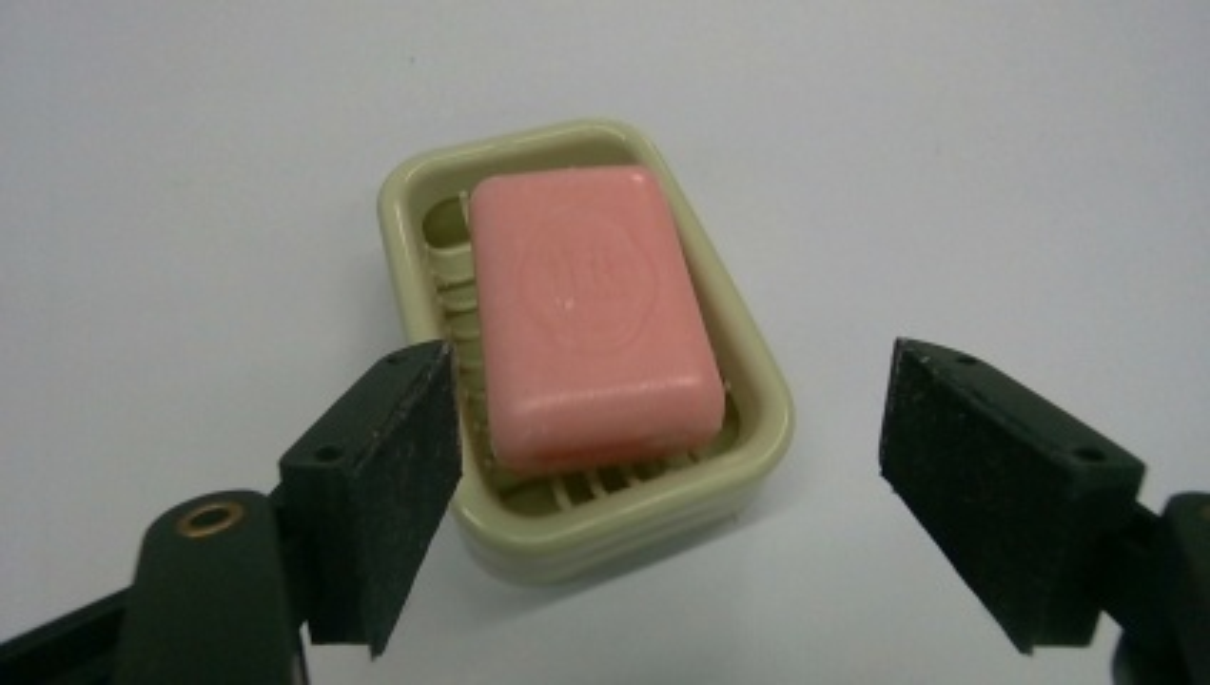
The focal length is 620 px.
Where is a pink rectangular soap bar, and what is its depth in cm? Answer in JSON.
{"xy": [595, 306], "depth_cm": 14.0}
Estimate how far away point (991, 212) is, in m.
0.22
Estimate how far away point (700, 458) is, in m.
0.15
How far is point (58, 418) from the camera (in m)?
0.17
